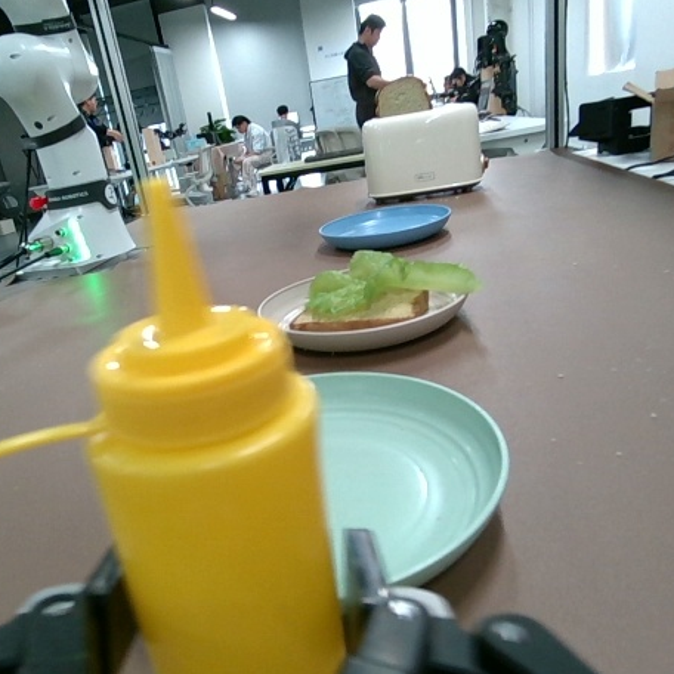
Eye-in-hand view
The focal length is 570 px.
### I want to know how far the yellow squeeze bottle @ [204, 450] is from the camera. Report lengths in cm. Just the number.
9.5

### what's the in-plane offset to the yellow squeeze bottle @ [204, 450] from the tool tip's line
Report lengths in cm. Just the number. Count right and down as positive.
[-0.4, -5.1]

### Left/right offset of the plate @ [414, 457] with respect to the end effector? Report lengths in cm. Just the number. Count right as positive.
8.1

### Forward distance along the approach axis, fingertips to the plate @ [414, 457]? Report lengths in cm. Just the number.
14.7

